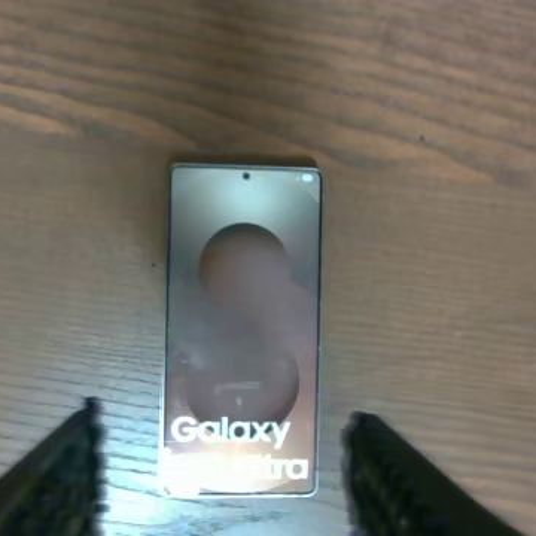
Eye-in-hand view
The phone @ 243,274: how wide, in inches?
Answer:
2.9 inches.
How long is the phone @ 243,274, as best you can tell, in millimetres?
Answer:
161 millimetres.
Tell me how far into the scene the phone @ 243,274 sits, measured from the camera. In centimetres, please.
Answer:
24.1 centimetres.
